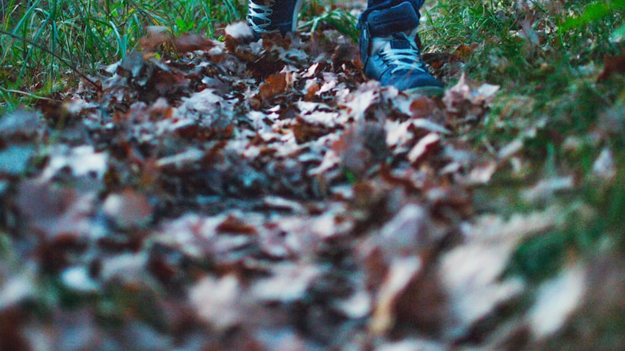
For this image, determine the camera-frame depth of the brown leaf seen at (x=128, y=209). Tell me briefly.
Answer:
81.6 cm from the camera.
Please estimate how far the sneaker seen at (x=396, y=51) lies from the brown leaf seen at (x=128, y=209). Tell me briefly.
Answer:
About 62.3 cm.
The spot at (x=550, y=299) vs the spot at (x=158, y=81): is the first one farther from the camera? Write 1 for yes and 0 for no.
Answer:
0
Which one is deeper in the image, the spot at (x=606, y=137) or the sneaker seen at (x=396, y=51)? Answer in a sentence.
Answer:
The sneaker seen at (x=396, y=51) is the farther one.
